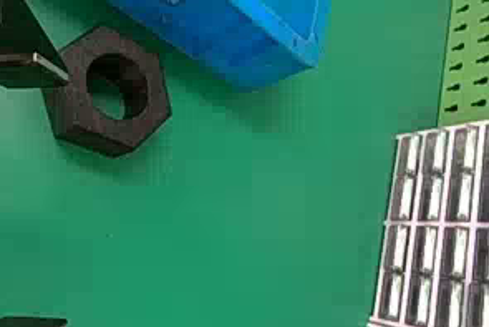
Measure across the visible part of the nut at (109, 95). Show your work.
Real span ≈ 9.2 cm
Opposite edges: (86, 147), (134, 41)
Apparent span = sqrt((134 - 86)^2 + (147 - 41)^2) = 116 px
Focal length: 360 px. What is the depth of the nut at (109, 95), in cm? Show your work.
Distance = focal length * real span / apparent span = 360 * 9.2 / 116 = 28.6 cm
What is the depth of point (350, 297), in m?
0.55
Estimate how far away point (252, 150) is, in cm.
42.4
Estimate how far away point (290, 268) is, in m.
0.46
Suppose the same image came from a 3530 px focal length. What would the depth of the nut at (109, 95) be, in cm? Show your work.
Distance = focal length * real span / apparent span = 3530 * 9.2 / 116 = 280.0 cm
